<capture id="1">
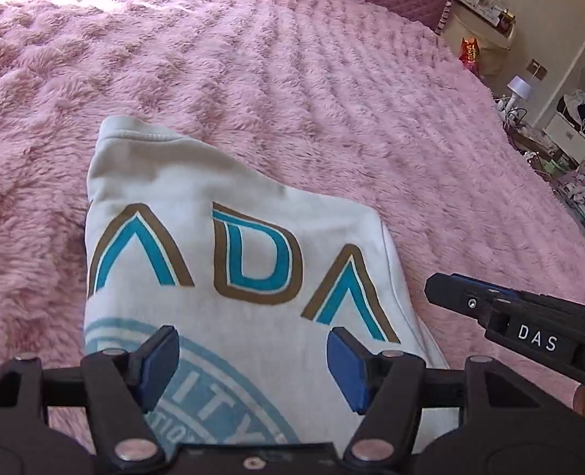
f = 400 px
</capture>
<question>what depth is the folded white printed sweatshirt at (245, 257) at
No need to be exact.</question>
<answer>About 27 centimetres.</answer>
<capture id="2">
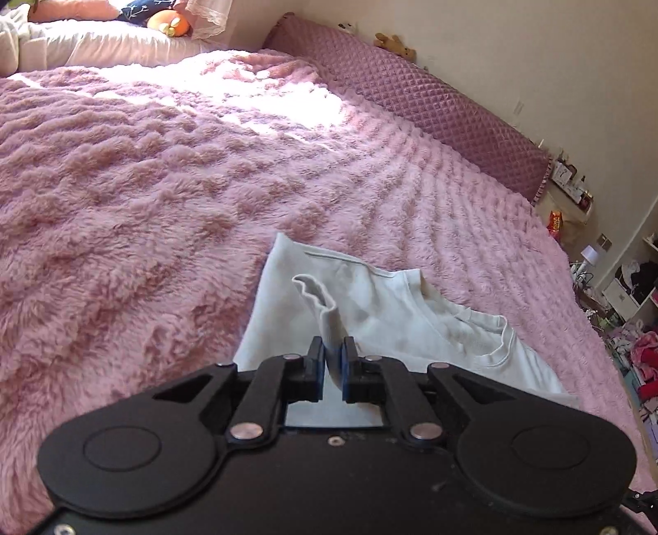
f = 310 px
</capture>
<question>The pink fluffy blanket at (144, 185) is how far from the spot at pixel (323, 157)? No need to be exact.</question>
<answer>About 47 centimetres.</answer>
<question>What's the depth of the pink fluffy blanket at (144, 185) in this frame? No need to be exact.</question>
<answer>About 28 centimetres.</answer>
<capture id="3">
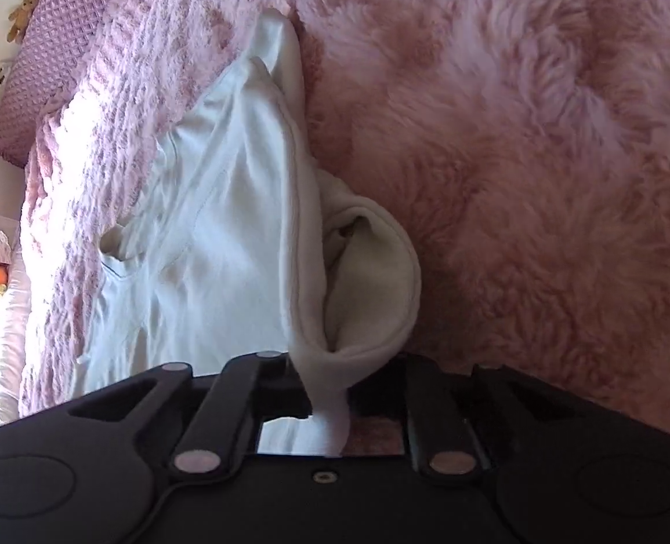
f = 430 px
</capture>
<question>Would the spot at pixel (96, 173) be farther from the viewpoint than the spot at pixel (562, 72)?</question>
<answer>Yes.</answer>
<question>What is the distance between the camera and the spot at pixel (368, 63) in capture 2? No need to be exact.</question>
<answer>About 148 centimetres.</answer>
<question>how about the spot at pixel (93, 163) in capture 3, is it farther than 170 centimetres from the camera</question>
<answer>No.</answer>
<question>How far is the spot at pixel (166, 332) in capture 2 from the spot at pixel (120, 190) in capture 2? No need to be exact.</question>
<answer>About 19 centimetres.</answer>
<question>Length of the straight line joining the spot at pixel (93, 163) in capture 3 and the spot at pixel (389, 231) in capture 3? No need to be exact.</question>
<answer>About 101 centimetres.</answer>
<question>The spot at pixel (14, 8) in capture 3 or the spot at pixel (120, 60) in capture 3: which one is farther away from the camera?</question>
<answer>The spot at pixel (14, 8) in capture 3.</answer>
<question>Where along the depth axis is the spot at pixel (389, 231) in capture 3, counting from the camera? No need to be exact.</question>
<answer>About 12 centimetres.</answer>
